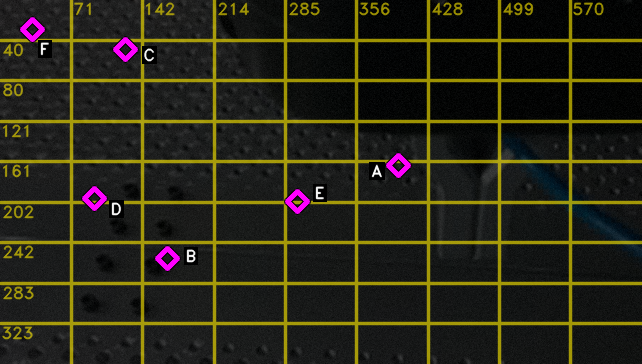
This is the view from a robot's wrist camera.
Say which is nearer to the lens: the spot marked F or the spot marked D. The spot marked D.
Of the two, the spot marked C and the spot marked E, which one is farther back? The spot marked C.
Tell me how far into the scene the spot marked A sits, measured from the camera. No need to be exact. Around 595 millimeters.
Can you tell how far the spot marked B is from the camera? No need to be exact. Around 554 millimeters.
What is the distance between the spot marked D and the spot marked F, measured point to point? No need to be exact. Around 198 millimeters.
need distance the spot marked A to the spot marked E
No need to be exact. Around 76 millimeters.
